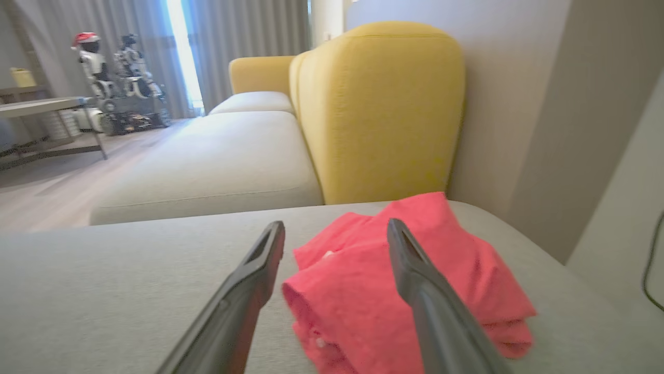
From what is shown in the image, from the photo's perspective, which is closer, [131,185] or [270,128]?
[131,185]

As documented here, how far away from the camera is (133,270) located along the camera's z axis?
30.7 cm

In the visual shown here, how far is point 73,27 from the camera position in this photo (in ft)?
8.790

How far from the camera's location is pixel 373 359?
0.171 metres

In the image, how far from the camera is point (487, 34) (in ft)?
1.575

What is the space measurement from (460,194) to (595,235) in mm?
301

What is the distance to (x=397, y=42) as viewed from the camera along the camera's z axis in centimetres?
48.2

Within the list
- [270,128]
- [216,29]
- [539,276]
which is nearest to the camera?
[539,276]

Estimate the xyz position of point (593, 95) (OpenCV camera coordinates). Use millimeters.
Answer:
(428, -184, 397)

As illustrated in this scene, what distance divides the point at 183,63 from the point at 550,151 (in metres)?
3.883

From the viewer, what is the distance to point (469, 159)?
22.53 inches

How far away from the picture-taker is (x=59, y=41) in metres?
2.685

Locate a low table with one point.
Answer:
(41, 108)

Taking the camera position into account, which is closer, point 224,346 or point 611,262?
point 224,346

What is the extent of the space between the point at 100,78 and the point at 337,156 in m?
3.672

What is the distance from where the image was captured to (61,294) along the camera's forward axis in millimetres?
274

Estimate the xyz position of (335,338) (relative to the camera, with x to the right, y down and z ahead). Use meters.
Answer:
(0.002, 0.090, 0.174)

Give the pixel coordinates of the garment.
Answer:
(393, 290)

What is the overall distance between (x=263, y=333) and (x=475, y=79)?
1.983 ft
